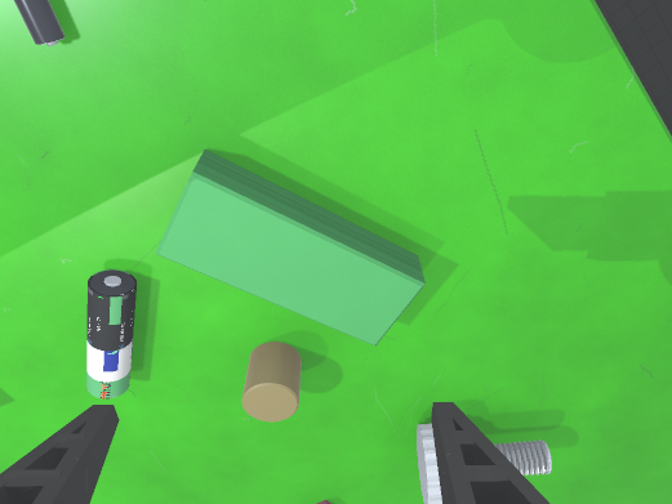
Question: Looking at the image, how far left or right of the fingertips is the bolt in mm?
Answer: right: 113

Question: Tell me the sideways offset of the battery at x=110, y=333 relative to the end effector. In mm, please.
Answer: left: 100

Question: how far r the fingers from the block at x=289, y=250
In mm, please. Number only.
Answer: 123

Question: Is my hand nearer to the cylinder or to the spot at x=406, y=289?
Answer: spot at x=406, y=289

